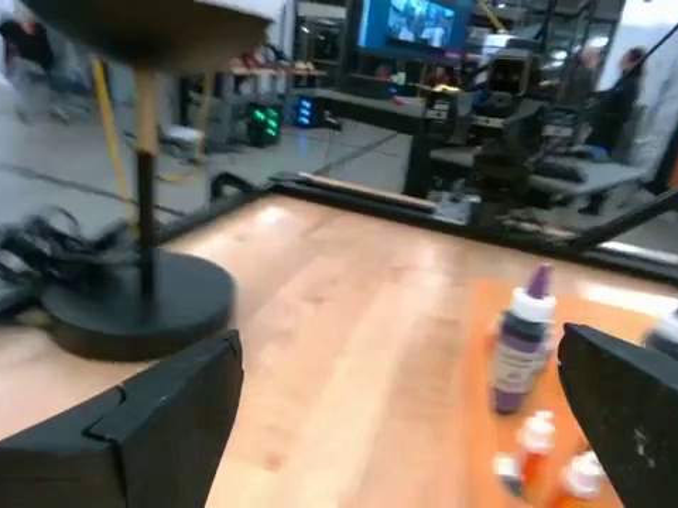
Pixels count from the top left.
1. longest dimension the purple bottle seen at x=519, y=350
That's around 11.6 centimeters.
2. How wide should I open the fingers to get around the purple bottle seen at x=519, y=350?
About 3.4 centimeters across.
3. I want to know how far the purple bottle seen at x=519, y=350 is from the camera.
Its depth is about 33.5 centimeters.
